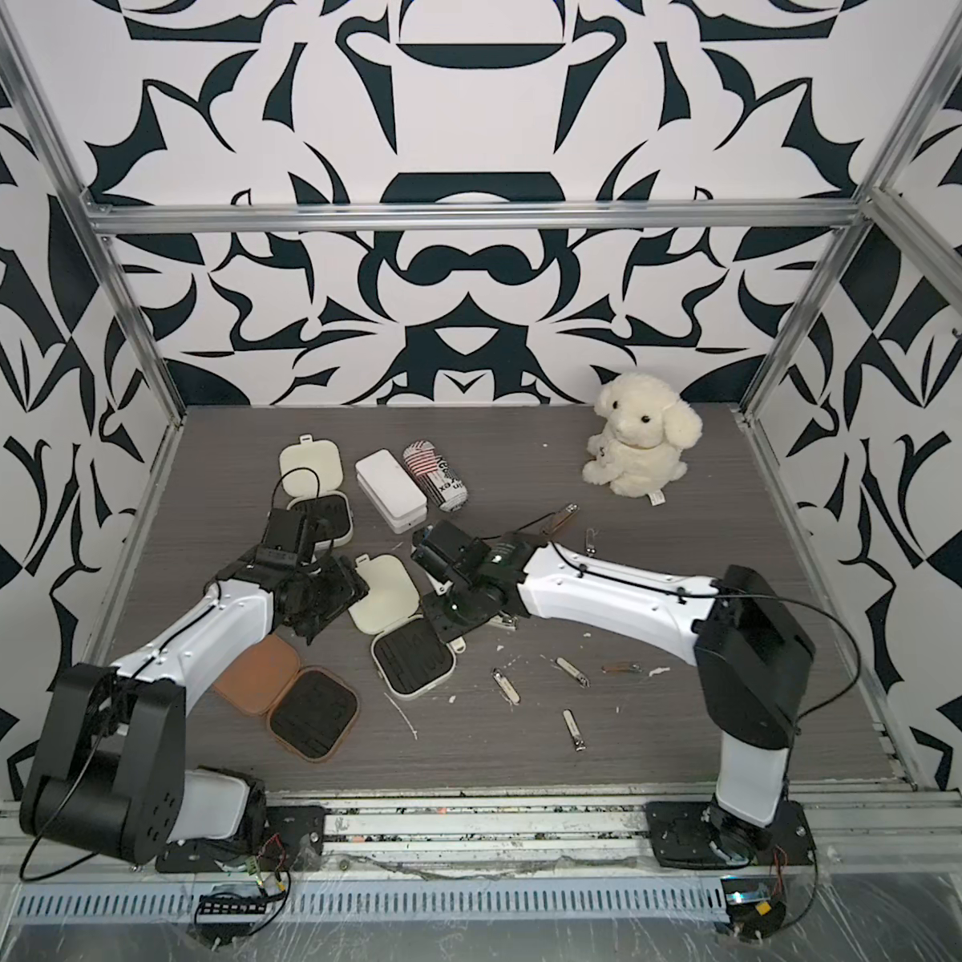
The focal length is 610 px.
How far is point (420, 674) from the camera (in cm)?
87.8
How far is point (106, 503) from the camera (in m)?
1.03
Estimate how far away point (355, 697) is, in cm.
85.2
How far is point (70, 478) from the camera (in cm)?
93.8
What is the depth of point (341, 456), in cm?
111.3
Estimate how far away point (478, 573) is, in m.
0.64
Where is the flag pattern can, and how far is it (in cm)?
(422, 458), 110.3 cm
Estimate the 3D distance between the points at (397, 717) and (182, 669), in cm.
44.5
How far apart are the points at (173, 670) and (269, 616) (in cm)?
15.7
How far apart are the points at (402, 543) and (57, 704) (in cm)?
62.9
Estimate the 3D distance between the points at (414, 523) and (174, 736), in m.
0.63
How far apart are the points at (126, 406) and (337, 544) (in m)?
0.47
